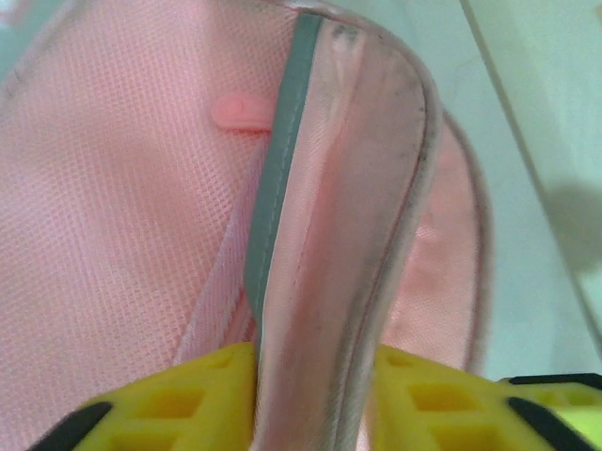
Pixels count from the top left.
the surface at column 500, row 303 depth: 17 inches.
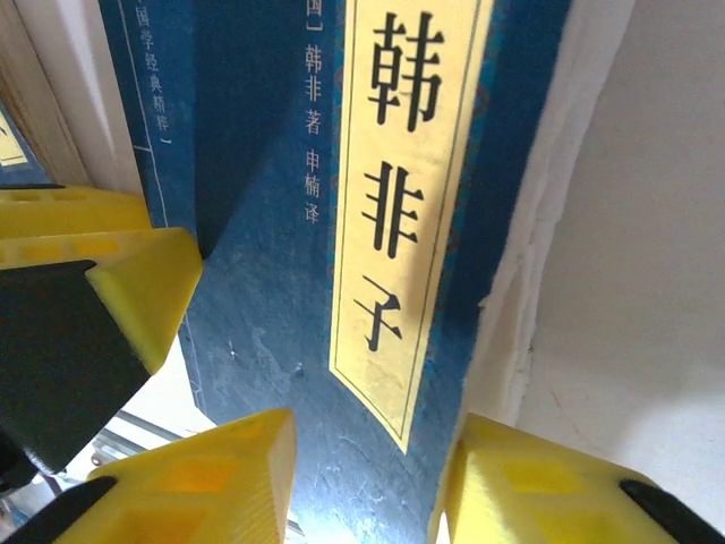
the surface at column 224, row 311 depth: 6 inches.
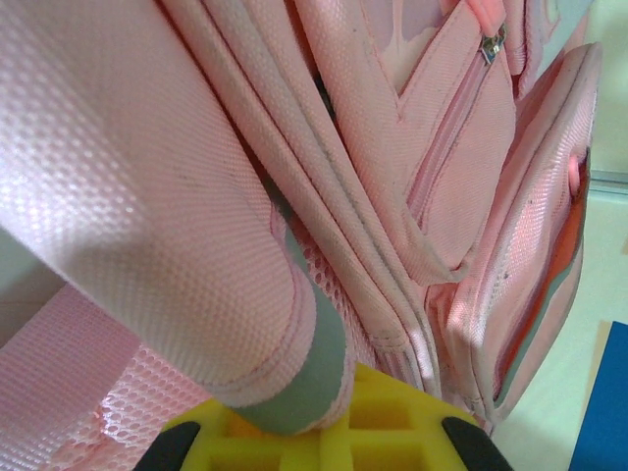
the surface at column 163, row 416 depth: 4 inches.
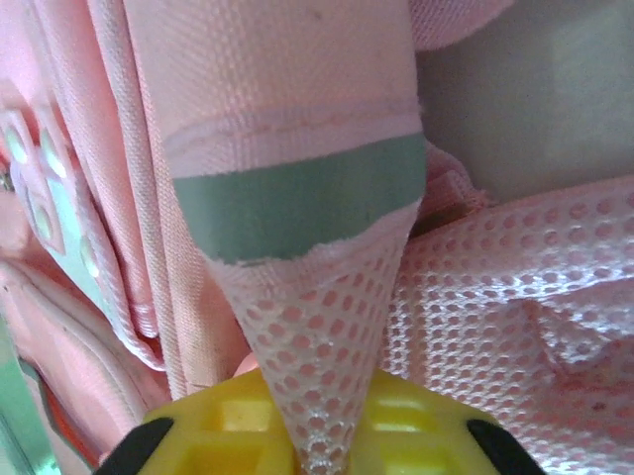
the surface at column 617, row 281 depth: 3 inches.
